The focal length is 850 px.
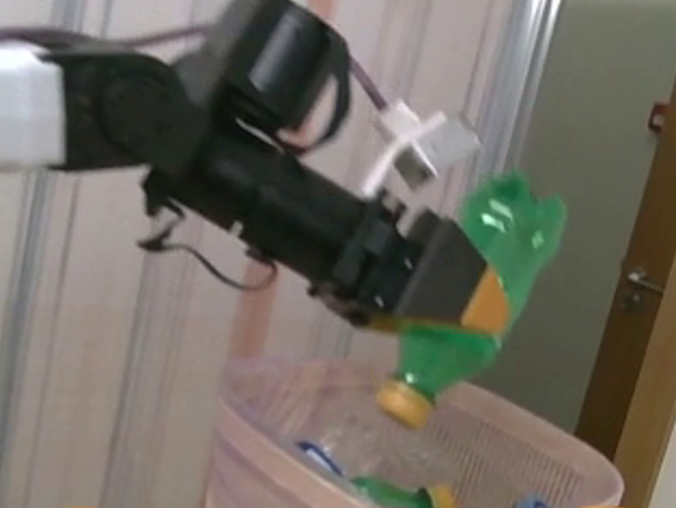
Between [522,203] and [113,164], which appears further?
[522,203]

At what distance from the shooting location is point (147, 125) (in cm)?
41.1

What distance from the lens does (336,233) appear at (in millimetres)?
455

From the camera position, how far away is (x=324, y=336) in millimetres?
905

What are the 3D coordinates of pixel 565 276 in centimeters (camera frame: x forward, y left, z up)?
(261.5, -69.9, -6.9)

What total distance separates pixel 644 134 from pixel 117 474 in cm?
201.2

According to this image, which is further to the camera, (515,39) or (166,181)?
(515,39)

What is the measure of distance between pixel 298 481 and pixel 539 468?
0.243 meters

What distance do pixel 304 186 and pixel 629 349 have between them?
1.922 metres

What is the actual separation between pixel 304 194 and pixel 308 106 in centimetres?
5.2

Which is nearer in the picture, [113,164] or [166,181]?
[113,164]

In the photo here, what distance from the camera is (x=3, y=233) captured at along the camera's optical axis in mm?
721

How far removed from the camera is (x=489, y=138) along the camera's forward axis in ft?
3.038

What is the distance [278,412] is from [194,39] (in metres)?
0.334

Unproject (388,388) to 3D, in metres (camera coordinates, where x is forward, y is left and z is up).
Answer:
(0.483, -0.029, -0.076)

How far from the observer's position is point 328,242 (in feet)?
1.493

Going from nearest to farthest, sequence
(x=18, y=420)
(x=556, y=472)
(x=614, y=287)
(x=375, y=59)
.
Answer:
(x=556, y=472) → (x=18, y=420) → (x=375, y=59) → (x=614, y=287)

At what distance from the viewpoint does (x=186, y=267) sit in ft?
2.658

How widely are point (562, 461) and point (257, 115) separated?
1.185 feet

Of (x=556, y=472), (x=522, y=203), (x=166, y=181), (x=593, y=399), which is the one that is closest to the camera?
(x=166, y=181)

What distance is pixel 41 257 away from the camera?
742 mm

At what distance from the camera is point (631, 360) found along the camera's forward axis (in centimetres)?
218.5

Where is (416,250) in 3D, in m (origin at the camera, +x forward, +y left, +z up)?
(0.446, -0.041, 0.002)
